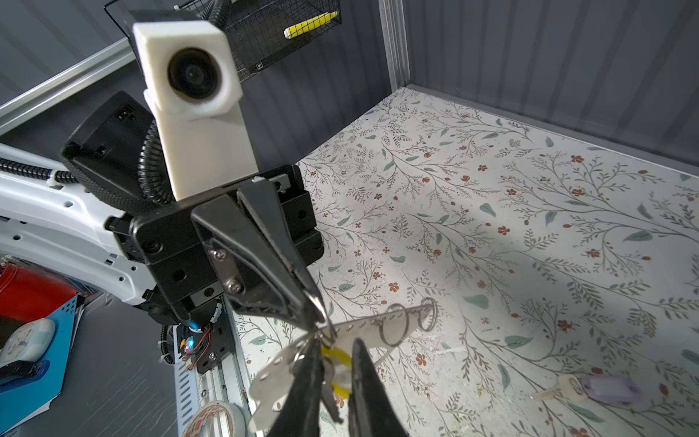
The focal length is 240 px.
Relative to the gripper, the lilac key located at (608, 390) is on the right.
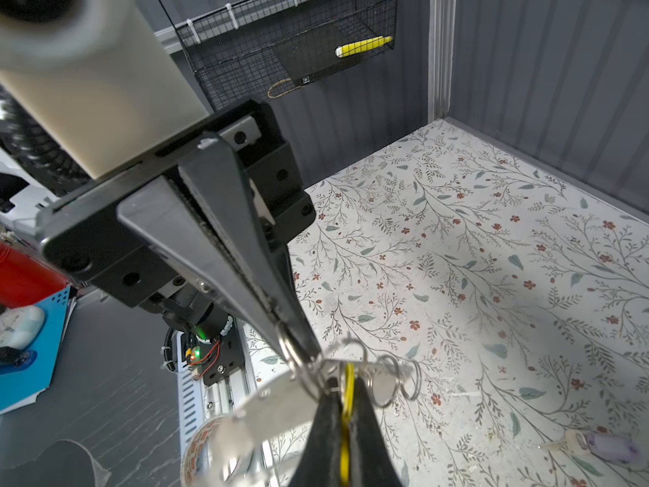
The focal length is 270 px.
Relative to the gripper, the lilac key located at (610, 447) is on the right.
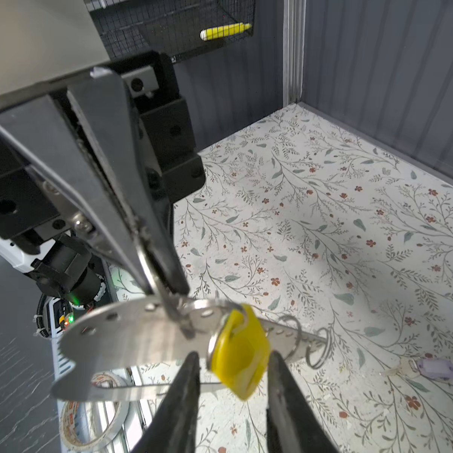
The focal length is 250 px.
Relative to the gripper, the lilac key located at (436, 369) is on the right.
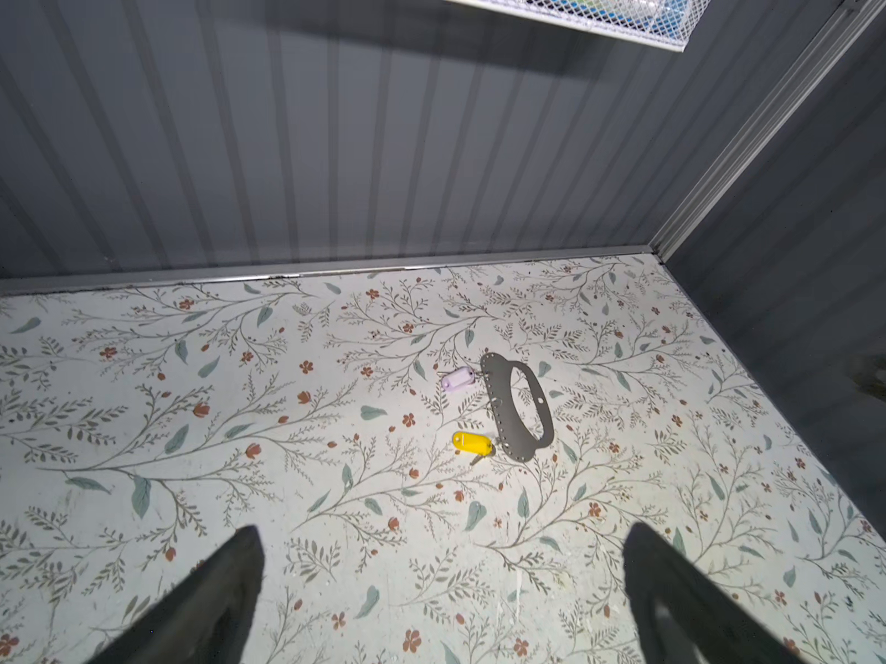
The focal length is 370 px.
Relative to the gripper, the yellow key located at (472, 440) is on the right.
